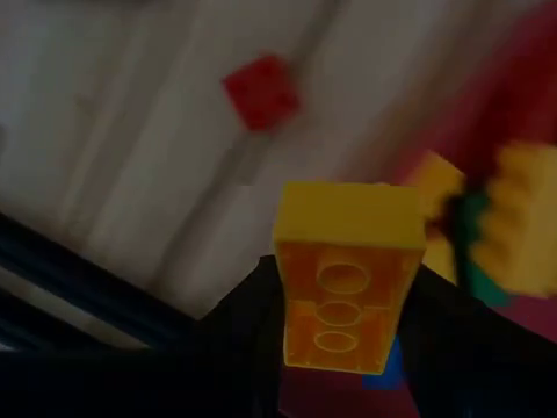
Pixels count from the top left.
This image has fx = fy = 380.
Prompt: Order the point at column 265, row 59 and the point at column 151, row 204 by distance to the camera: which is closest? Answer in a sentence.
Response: Of the point at column 265, row 59 and the point at column 151, row 204, nearest the camera position is the point at column 265, row 59.

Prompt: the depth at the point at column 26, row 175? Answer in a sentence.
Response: The point at column 26, row 175 is at a depth of 0.246 metres.

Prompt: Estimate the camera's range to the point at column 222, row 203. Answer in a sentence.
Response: The distance from the camera to the point at column 222, row 203 is 0.234 metres.

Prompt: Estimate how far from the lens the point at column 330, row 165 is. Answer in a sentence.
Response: The z-distance from the camera to the point at column 330, row 165 is 0.219 metres.

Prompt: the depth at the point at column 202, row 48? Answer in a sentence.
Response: The distance from the camera to the point at column 202, row 48 is 0.211 metres.

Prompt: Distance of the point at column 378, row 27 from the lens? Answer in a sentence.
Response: The point at column 378, row 27 has a depth from the camera of 0.195 metres.

